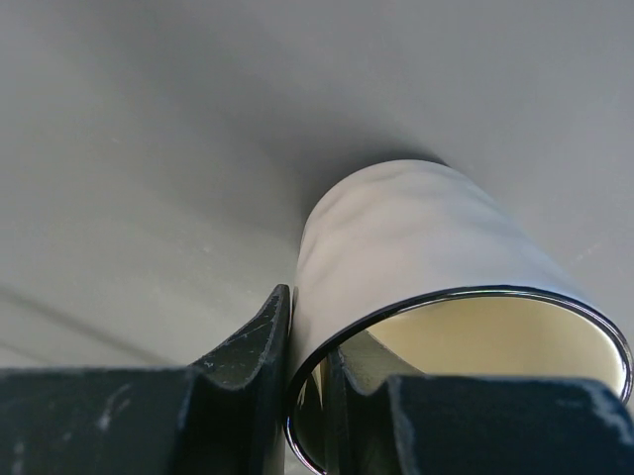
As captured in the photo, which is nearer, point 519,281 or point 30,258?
point 519,281

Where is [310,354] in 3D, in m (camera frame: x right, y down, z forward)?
(-0.001, 0.026, 0.089)

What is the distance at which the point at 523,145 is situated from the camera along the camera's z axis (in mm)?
157

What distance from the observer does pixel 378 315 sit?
0.083m

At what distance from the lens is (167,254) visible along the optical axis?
0.559ft

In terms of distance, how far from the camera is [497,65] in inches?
5.53

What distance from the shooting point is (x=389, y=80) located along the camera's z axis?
140mm

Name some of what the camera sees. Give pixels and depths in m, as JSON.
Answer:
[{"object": "cream cup", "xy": [396, 238], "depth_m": 0.101}]

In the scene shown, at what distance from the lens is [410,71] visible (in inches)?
5.49

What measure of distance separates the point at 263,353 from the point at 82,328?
0.483 ft

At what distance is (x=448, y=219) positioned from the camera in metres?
0.105

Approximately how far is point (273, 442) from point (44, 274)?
0.148 m

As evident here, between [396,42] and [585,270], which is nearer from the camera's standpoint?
[396,42]

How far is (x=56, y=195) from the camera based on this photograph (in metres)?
0.152

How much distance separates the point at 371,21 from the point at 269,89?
0.137 ft

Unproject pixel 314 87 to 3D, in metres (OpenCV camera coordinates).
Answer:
(-0.001, -0.055, 0.140)

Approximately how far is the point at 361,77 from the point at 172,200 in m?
0.088

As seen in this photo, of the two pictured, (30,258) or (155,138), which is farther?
(30,258)
